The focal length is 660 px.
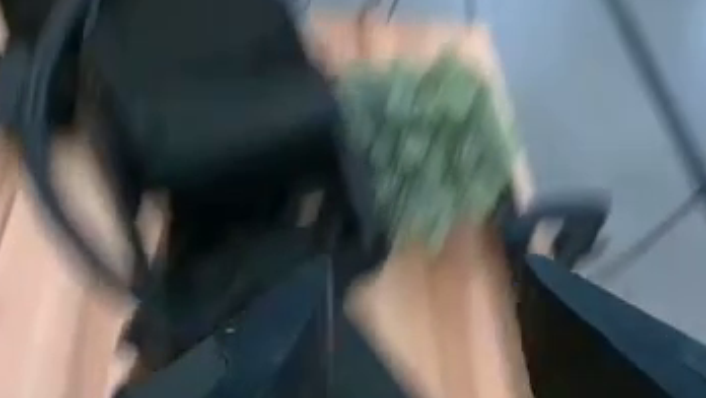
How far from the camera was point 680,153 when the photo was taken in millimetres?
1909

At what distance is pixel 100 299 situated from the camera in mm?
470

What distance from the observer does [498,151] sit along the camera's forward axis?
46.7cm

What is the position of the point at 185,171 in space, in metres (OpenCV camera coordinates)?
(-0.046, -0.008, 0.183)

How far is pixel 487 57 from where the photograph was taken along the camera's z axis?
2.186ft

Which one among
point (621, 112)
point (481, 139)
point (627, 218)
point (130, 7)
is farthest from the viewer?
point (621, 112)

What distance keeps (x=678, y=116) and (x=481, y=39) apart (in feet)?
5.19

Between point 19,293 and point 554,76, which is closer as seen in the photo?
point 19,293

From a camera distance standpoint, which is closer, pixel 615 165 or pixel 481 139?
pixel 481 139

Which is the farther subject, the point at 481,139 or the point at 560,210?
the point at 560,210

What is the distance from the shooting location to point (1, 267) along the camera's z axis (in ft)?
1.55

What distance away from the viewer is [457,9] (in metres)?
2.19

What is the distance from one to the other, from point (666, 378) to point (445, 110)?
39.2 centimetres

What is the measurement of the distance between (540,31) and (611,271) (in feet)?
3.10

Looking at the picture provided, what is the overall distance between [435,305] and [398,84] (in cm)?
17.2

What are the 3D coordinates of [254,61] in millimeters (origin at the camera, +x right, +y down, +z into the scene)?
(-29, -40, 194)

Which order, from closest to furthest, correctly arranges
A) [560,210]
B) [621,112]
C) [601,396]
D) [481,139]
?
[601,396]
[481,139]
[560,210]
[621,112]

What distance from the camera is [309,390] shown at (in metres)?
0.09

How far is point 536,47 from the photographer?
2.12 m

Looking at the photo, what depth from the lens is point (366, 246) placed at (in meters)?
0.22

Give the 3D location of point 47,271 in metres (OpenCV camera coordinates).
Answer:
(-0.218, 0.051, 0.478)

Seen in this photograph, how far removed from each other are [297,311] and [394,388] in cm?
11.4

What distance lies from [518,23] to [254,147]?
7.097 ft
